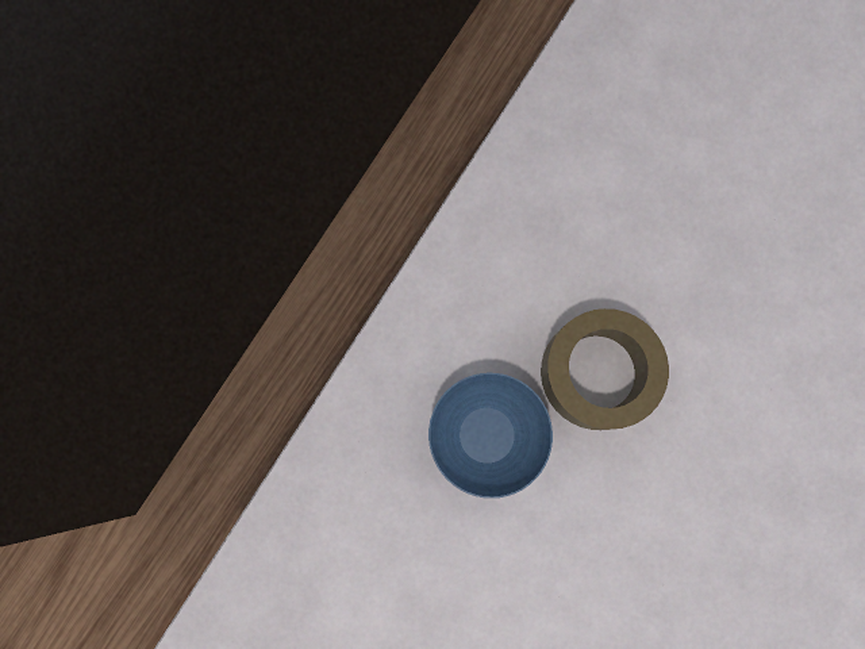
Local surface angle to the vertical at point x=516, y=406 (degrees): 45°
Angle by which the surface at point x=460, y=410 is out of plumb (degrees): 49°
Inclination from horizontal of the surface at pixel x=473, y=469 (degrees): 41°
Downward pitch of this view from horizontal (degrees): 81°
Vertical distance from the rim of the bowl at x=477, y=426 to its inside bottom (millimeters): 47 millimeters
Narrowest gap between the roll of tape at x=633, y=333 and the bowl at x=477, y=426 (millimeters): 14 millimeters
